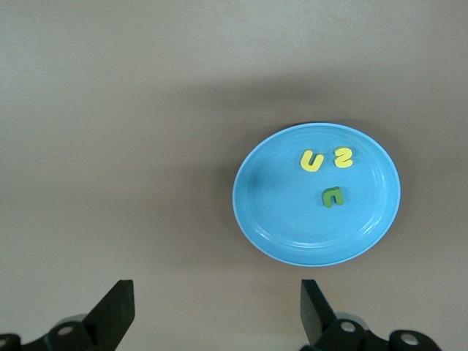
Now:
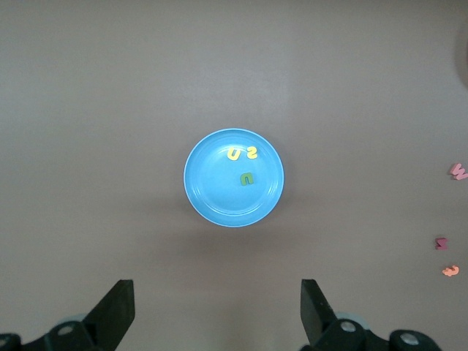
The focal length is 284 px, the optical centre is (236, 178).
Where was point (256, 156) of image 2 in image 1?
[350, 163]
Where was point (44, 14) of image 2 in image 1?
out of view
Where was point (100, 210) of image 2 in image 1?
[119, 237]
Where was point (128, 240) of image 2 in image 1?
[162, 271]
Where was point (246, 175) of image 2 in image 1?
[333, 193]
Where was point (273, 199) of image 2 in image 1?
[377, 231]
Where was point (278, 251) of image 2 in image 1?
[373, 290]
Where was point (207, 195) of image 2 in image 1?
[267, 221]
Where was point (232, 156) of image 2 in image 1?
[310, 166]
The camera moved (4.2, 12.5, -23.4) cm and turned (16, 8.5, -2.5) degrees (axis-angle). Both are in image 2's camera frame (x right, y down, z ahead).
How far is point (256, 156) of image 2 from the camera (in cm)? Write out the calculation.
Match in image 1: (350, 163)
Lens distortion: small
Corrected for the turn = (350, 163) rotated by (-16, -8.5, 2.5) degrees = (304, 246)
Parallax in y = 246 - 156 = 90 px
Pixels from centre = 246 - 178 = 68 px
Depth = (focal length × move down - pixels from centre × move ahead) / parallax = (284 × 12.5 - 68 × (-23.4)) / 90 = (3550 - (-1591.2)) / 90 = 5141.2 / 90 = 57.1 cm
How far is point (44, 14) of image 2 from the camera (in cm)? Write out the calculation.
Match in image 1: out of view, so can't triangulate
Estimated depth ≈ 53.9 cm
